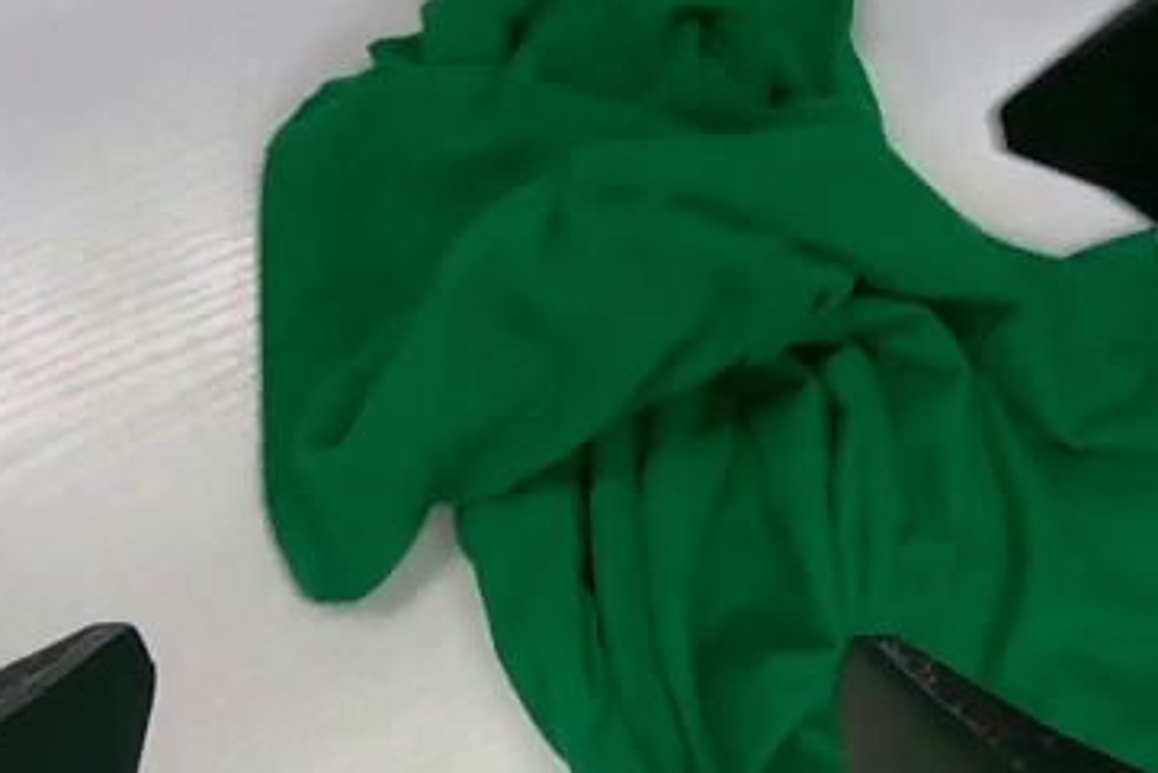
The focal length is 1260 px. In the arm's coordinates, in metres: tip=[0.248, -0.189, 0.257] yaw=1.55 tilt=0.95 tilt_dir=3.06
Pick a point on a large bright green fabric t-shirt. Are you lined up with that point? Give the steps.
Large bright green fabric t-shirt: pixel (614, 287)
Spot straight below the gripper: (449, 621)
Gap right in the picture ≈ 0.047 m
Gap up in the picture ≈ 0.099 m
Picture right, in the arm's axes = (cos(yaw), sin(yaw)) = (cos(1.55), sin(1.55)) = (0.021, 1.000)
Picture up, in the arm's axes = (-sin(yaw), cos(yaw)) = (-1.000, 0.021)
Move = gap right · picture right + gap up · picture up = 0.047 · (0.021, 1.000) + 0.099 · (-1.000, 0.021) = (-0.098, 0.049) m
New position = tip + move = (0.248, -0.189) + (-0.098, 0.049) = (0.150, -0.140) m
Distance to move = √((-0.098)² + 0.049²) = 0.110 m
Lined up (within 0.02 m)? 0.110 ≥ 0.02, so no
